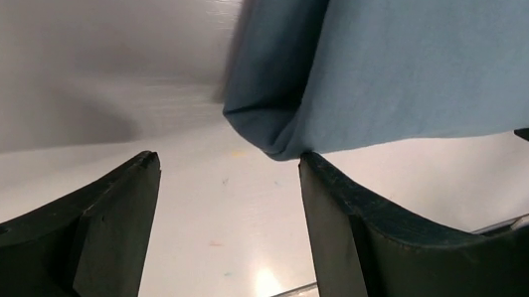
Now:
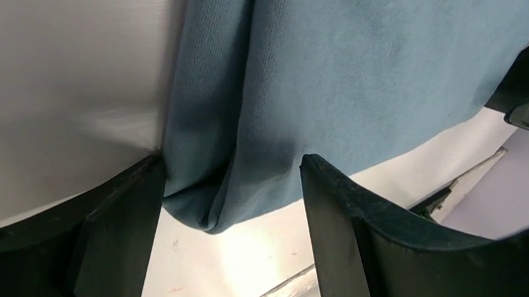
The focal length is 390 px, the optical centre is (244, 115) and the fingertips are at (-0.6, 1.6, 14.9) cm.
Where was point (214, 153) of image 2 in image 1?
[287, 74]
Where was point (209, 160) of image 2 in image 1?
[280, 79]
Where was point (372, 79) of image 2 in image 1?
[467, 15]
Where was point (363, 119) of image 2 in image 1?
[451, 66]
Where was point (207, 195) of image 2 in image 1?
[276, 119]
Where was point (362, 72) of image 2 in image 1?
[459, 3]
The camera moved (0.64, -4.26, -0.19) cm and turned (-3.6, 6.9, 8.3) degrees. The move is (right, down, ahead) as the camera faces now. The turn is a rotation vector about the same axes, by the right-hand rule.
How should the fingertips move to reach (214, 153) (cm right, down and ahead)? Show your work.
In image 1: (287, 74)
Lens distortion: small
With the camera's turn undone = (287, 74) rotated by (3.6, -6.9, -8.3) degrees = (232, 47)
Shift in y = 47 - 153 = -106 px
Pixels from centre = 47 - 115 = -68 px
Depth = (focal length * move down - pixels from centre * move ahead) / shift = (390 * (-4.26) - (-68) * (-0.19)) / (-106) = (-1661.4 - 12.92) / (-106) = -1674.32 / (-106) = 15.8 cm
Right of the camera = (x - centre x) * depth / focal length = (214 - 244) * 15.8 / 390 = -1.2 cm
Down from the camera = (y - centre y) * depth / focal length = (153 - 115) * 15.8 / 390 = 1.5 cm
Offset = (right, down, depth) - fingertips = (-1.2, 1.5, 15.8) - (-0.6, 1.6, 14.9) = (-0.6, -0.1, 0.9) cm
Is that point where the fingertips would close? maybe
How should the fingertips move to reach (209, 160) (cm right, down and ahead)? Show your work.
In image 1: (280, 79)
Lens distortion: small
With the camera's turn undone = (280, 79) rotated by (3.6, -6.9, -8.3) degrees = (226, 53)
Shift in y = 53 - 160 = -107 px
Pixels from centre = 53 - 115 = -62 px
Depth = (focal length * move down - pixels from centre * move ahead) / shift = (390 * (-4.26) - (-62) * (-0.19)) / (-107) = (-1661.4 - 11.78) / (-107) = -1673.18 / (-107) = 15.6 cm
Right of the camera = (x - centre x) * depth / focal length = (209 - 244) * 15.6 / 390 = -1.4 cm
Down from the camera = (y - centre y) * depth / focal length = (160 - 115) * 15.6 / 390 = 1.8 cm
Offset = (right, down, depth) - fingertips = (-1.4, 1.8, 15.6) - (-0.6, 1.6, 14.9) = (-0.8, 0.2, 0.7) cm
Is that point where the fingertips would close? yes
